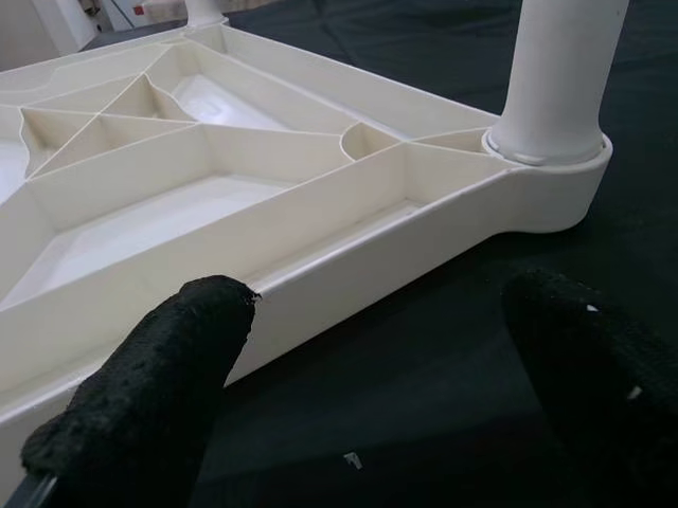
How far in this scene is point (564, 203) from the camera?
0.18m

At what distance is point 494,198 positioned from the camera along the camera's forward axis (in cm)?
17.1

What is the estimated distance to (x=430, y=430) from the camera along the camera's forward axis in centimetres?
13.2

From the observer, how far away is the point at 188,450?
0.231 ft

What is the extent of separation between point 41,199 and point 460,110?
0.22 metres

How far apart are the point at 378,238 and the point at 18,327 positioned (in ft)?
0.41

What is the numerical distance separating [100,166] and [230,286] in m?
0.18

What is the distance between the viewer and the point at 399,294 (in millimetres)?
174

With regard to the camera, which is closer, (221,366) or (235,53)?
(221,366)

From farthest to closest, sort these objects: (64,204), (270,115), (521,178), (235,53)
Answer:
(235,53)
(270,115)
(64,204)
(521,178)

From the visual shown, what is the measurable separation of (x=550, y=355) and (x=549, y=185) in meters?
0.11

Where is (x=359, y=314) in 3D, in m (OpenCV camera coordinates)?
(0.006, 0.024, 0.167)

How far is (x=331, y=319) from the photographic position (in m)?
0.15

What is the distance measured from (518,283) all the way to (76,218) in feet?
0.76

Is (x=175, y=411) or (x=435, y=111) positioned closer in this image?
(x=175, y=411)

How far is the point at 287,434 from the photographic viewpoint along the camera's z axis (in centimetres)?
13.5

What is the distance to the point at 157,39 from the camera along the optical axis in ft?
1.49

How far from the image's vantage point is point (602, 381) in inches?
2.66

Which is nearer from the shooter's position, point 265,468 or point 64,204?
point 265,468

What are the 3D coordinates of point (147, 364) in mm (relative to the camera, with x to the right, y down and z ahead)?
(-29, 17, 63)

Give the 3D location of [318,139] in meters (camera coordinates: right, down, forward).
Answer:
(-0.013, -0.056, 0.216)

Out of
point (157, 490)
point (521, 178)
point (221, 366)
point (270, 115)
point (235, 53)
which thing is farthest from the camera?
point (235, 53)

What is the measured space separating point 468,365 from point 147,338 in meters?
0.11
